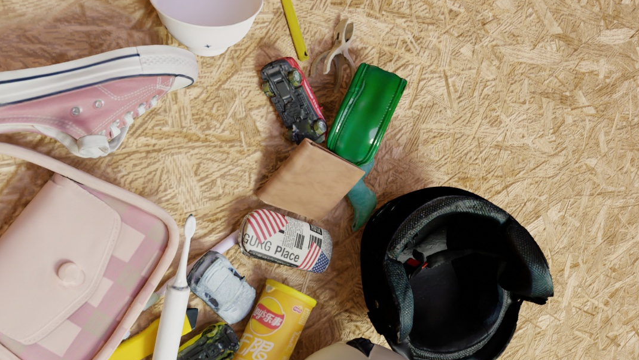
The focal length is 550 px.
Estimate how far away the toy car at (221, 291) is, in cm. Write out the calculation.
Endpoints: (195, 262), (250, 310)
True size ≈ 8.8 cm
Apparent size = √((250 - 195)² + (310 - 262)²) = 73 px
Depth = focal length × true size / apparent size = 550 × 8.8 / 73 = 66.3 cm
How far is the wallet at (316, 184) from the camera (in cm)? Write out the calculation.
Endpoints: (256, 195), (363, 172)
True size ≈ 14.3 cm
Apparent size = √((363 - 256)² + (195 - 172)²) = 109 px
Depth = focal length × true size / apparent size = 550 × 14.3 / 109 = 72.2 cm
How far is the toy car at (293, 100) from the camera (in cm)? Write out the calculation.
Endpoints: (273, 60), (319, 144)
True size ≈ 12.1 cm
Apparent size = √((319 - 273)² + (144 - 60)²) = 96 px
Depth = focal length × true size / apparent size = 550 × 12.1 / 96 = 69.3 cm
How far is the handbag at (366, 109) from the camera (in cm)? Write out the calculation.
Endpoints: (383, 70), (344, 159)
True size ≈ 13.2 cm
Apparent size = √((383 - 344)² + (159 - 70)²) = 97 px
Depth = focal length × true size / apparent size = 550 × 13.2 / 97 = 74.8 cm
